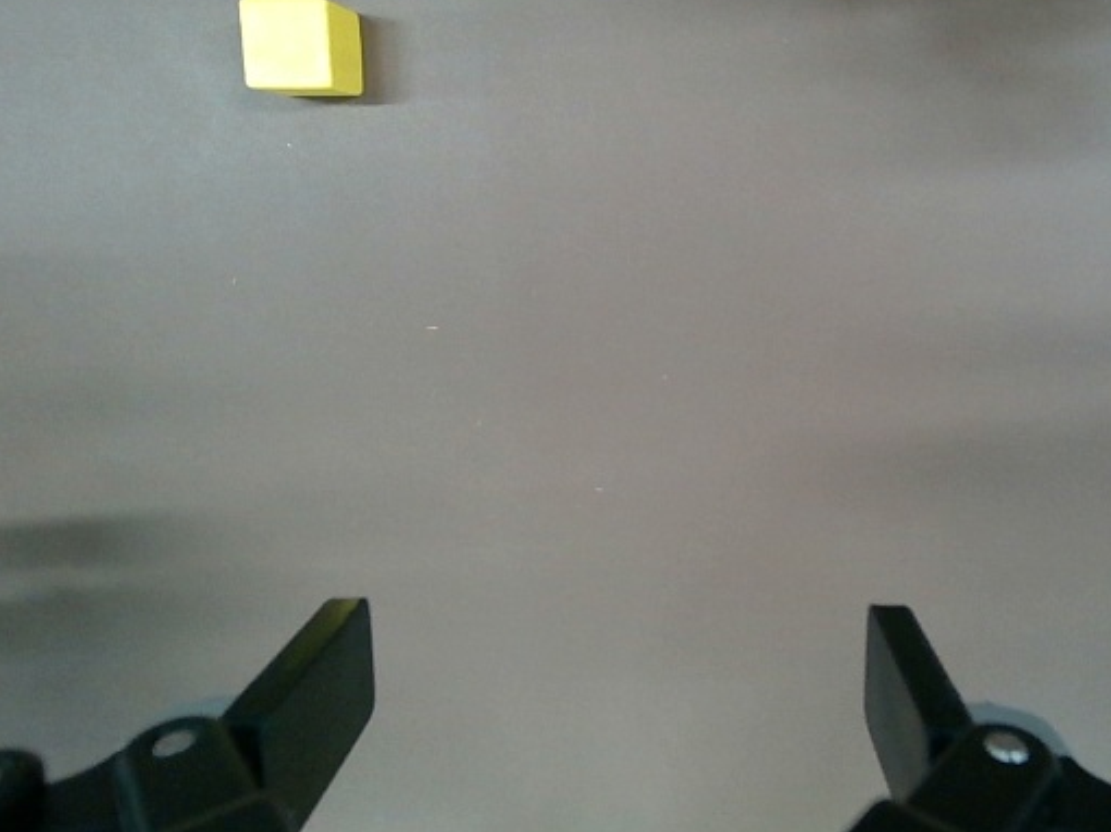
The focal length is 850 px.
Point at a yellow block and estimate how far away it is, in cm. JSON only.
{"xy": [301, 42], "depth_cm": 46.6}
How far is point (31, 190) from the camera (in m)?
0.531
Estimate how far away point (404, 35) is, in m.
0.513
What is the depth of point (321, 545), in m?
0.574
